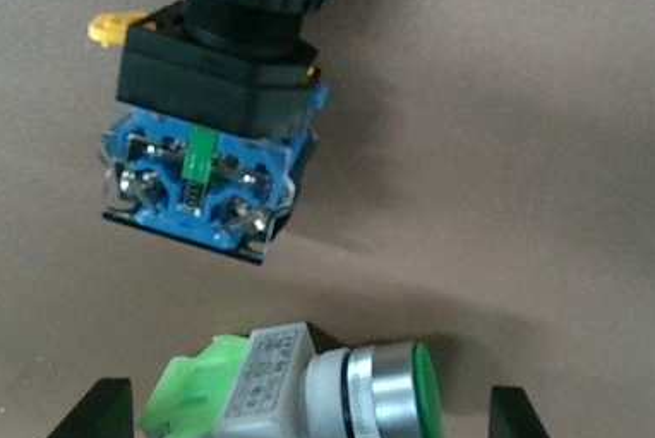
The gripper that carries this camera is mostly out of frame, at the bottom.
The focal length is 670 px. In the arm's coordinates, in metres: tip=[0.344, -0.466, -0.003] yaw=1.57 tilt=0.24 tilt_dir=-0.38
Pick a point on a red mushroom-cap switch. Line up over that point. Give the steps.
Red mushroom-cap switch: pixel (230, 59)
Going straight down, the gripper lands at: (311, 429)
Error right in the image ≈ -0.005 m
Error up in the image ≈ 0.095 m
Image right, in the arm's axes = (cos(yaw), sin(yaw)) = (cos(1.57), sin(1.57)) = (0.001, 1.000)
Image up, in the arm's axes = (-sin(yaw), cos(yaw)) = (-1.000, 0.001)
Move = error right × image right + error up × image up = -0.005 × (0.001, 1.000) + 0.095 × (-1.000, 0.001) = (-0.095, -0.005) m
Target = tip + move = (0.344, -0.466) + (-0.095, -0.005) = (0.249, -0.471) m
Length of the move = √((-0.095)² + (-0.005)²) = 0.095 m
Lined up to begin with (within 0.02 m)? 0.095 ≥ 0.02, so no
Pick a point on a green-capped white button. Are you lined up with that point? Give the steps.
Green-capped white button: pixel (299, 425)
Going straight down, the gripper lands at: (311, 429)
Error right in the image ≈ 0.002 m
Error up in the image ≈ 0.021 m
Image right, in the arm's axes = (cos(yaw), sin(yaw)) = (cos(1.57), sin(1.57)) = (0.001, 1.000)
Image up, in the arm's axes = (-sin(yaw), cos(yaw)) = (-1.000, 0.001)
Move = error right × image right + error up × image up = 0.002 × (0.001, 1.000) + 0.021 × (-1.000, 0.001) = (-0.021, 0.002) m
Target = tip + move = (0.344, -0.466) + (-0.021, 0.002) = (0.323, -0.464) m
Length of the move = √((-0.021)² + 0.002²) = 0.021 m
Lined up (within 0.02 m)? 0.021 ≥ 0.02, so no
